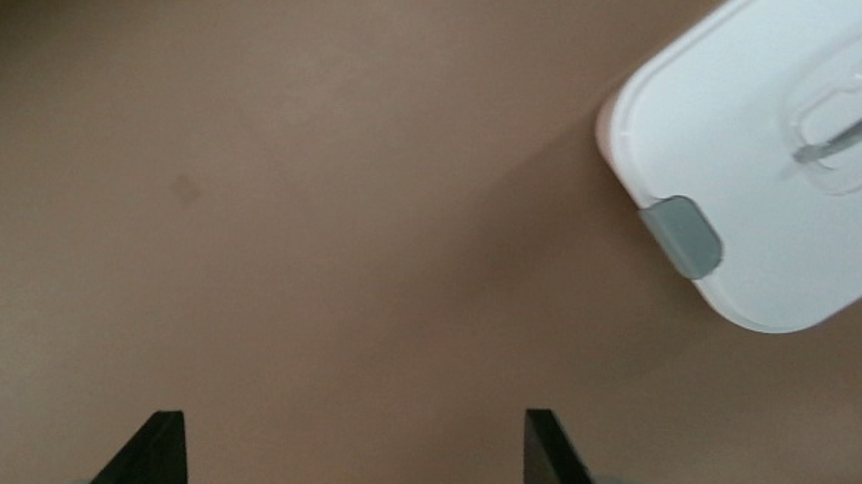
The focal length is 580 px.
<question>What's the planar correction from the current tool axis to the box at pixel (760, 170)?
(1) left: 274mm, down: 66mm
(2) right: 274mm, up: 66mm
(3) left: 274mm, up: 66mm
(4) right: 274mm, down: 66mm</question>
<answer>(2) right: 274mm, up: 66mm</answer>
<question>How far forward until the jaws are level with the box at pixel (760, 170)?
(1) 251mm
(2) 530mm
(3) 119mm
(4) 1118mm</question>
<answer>(1) 251mm</answer>
